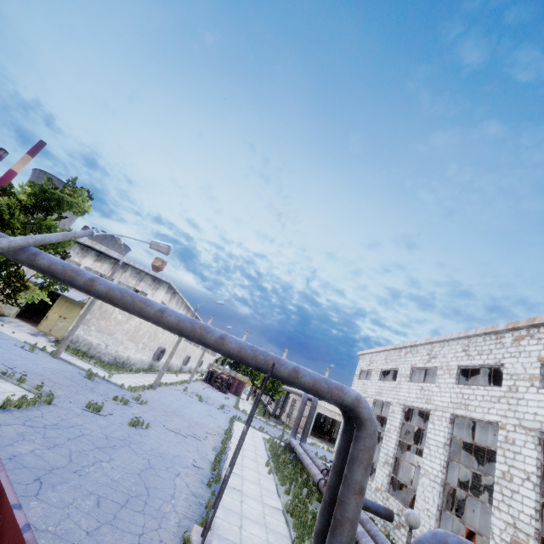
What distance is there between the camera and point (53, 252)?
12.8 m

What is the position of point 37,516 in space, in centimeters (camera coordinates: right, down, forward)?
(-535, 558, 621)

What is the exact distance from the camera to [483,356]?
1357 cm

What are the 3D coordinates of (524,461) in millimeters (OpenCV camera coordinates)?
(9181, 6866, 9875)

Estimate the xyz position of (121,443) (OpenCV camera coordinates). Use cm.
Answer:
(-650, 737, 1171)

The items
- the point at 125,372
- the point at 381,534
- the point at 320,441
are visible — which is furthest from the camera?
the point at 320,441

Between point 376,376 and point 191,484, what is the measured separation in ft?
58.0

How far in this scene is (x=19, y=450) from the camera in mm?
8234

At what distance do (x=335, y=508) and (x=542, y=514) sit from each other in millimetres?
7936

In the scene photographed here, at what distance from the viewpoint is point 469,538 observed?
13.5 meters

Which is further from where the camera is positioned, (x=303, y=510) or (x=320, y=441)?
(x=320, y=441)

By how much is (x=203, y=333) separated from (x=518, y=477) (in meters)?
12.5

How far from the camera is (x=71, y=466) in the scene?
8.60 metres

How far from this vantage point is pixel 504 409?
11.4 meters

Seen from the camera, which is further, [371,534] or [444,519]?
[444,519]

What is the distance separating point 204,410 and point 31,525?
72.8 feet

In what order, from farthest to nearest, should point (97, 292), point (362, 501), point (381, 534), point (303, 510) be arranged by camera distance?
point (303, 510), point (381, 534), point (97, 292), point (362, 501)

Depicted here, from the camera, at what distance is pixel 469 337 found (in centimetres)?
1484

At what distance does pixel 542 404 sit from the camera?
33.1 feet

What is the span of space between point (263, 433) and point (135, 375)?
1487cm

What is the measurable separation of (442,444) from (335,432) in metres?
39.3

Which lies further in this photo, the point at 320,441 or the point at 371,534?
the point at 320,441

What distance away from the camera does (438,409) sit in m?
15.0
